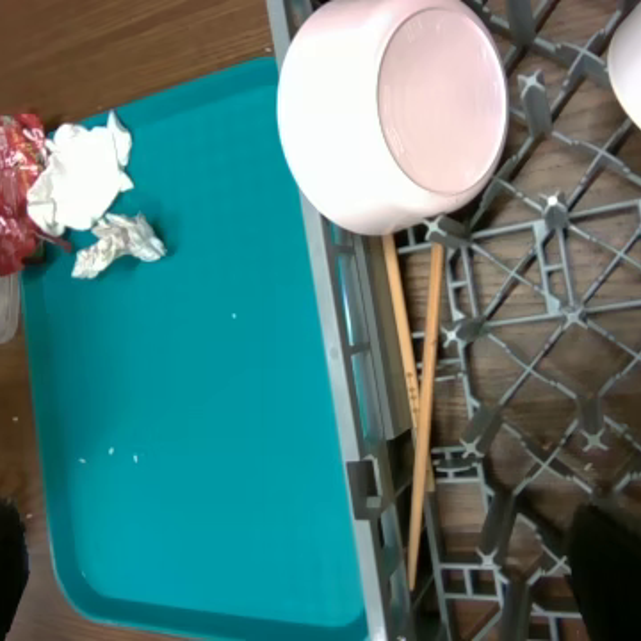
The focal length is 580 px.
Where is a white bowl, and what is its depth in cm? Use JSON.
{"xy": [392, 79], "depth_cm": 24.0}
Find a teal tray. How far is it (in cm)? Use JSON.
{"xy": [202, 536], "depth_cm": 44.5}
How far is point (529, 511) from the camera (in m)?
0.33
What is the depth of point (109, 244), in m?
0.45
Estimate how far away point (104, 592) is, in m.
0.49
